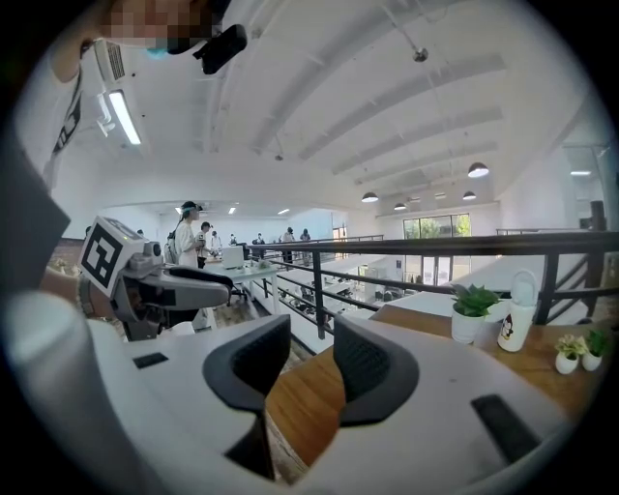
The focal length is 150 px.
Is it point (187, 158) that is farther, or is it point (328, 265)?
point (328, 265)

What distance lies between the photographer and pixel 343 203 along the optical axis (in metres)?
5.63

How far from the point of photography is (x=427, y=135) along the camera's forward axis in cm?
263.6

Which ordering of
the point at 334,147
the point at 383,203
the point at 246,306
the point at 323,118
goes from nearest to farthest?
the point at 246,306 → the point at 323,118 → the point at 334,147 → the point at 383,203

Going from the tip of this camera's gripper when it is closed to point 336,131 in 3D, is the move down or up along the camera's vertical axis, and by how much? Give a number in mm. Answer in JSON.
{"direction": "up", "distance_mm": 2926}

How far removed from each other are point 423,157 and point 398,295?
227.62 inches

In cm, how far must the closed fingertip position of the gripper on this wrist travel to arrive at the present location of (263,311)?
240.0

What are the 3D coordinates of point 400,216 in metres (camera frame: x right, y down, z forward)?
(4.013, -1.252, 5.764)

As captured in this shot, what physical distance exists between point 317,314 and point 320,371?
1.02 meters

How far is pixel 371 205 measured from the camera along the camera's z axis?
21.708 ft

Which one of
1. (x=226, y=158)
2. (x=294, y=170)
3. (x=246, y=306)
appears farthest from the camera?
(x=294, y=170)

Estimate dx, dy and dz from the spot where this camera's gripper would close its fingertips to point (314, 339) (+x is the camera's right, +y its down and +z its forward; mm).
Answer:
(54, 892, 1179)

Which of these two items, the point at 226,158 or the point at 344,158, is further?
the point at 344,158

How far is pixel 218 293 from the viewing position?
0.15 m

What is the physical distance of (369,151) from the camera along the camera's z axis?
387.6 cm

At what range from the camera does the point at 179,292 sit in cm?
12.3

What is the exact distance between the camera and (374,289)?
6.73 metres

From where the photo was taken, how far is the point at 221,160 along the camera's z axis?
122.64 inches

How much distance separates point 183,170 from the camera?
262.1 cm

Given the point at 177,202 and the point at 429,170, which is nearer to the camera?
the point at 177,202

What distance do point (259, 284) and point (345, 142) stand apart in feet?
14.07

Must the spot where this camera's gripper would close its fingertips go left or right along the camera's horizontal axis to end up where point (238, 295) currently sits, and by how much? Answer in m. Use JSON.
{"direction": "left", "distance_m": 1.563}

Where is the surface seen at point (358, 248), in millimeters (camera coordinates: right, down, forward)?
(298, 28, 870)

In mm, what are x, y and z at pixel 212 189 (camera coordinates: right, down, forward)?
(-2441, -1361, 3113)

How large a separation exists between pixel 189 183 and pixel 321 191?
4026 millimetres

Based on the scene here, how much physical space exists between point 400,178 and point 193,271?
6.61m

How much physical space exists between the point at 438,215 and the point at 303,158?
534.8cm
